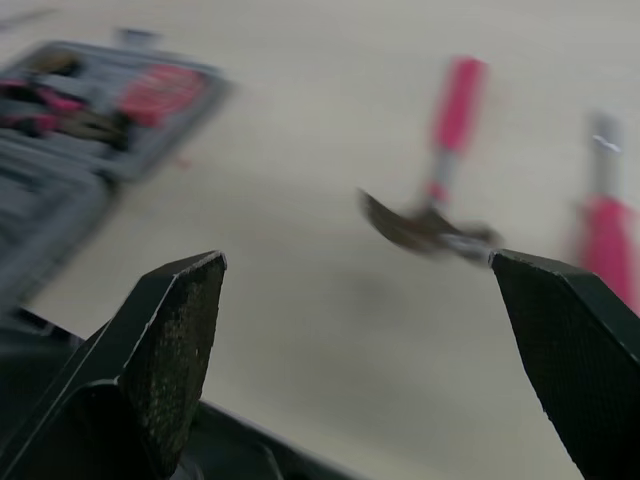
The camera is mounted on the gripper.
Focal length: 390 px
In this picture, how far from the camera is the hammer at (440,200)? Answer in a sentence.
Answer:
The camera's distance to the hammer at (440,200) comes out to 220 mm.
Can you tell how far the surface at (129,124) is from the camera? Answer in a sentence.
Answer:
The surface at (129,124) has a depth from the camera of 279 mm.
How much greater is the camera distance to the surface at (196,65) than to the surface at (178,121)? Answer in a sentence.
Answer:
Relative to the surface at (178,121), the surface at (196,65) is further back by 42 mm.
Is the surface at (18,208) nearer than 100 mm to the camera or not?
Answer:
Nope
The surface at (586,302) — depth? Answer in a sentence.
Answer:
The camera is separated from the surface at (586,302) by 65 mm.
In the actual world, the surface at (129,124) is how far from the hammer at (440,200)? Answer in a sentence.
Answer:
The distance of the surface at (129,124) from the hammer at (440,200) is about 220 mm.
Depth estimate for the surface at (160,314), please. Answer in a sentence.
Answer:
Seen from the camera, the surface at (160,314) lies at a depth of 64 mm.
